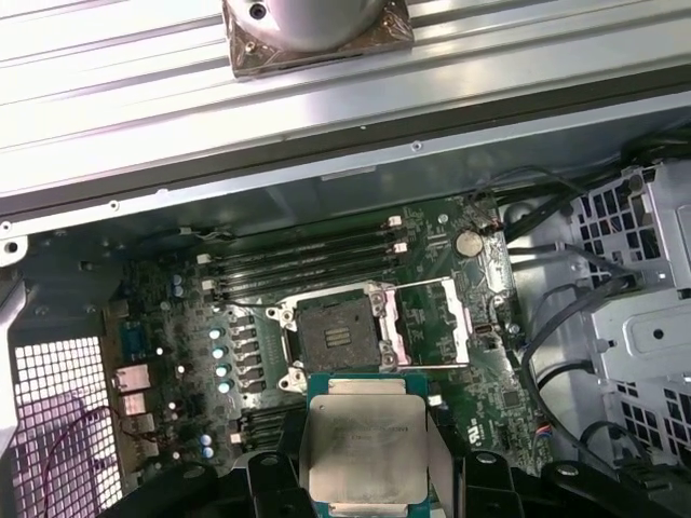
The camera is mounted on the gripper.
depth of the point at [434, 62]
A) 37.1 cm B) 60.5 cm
A

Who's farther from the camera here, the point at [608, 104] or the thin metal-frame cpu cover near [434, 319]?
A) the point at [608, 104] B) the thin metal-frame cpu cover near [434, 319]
B

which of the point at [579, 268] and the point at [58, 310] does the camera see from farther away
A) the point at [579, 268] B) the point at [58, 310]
A

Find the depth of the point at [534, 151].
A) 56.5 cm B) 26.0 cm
B

